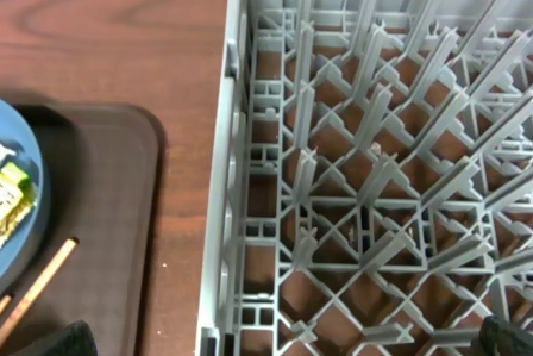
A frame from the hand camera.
Is the strip of image to the left of the plate at (29, 152) wider than the strip to its right? no
Cropping away the half of the image with the part of the plate at (29, 152), which half would be kept, right or left? right
Coming at the chopstick at (16, 312) from the side opposite the gripper: is that from the left or right in the image? left
